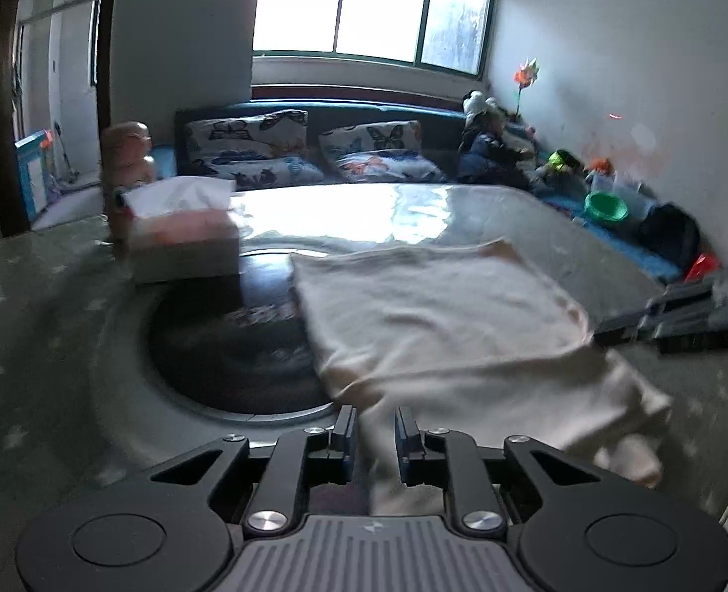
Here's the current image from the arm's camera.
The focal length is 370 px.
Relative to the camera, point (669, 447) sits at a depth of 21cm.
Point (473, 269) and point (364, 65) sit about 257cm from each other.
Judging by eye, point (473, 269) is 42cm from the camera.
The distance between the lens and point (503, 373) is 26cm.
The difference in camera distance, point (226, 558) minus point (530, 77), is -210cm.
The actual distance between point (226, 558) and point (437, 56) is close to 340cm.
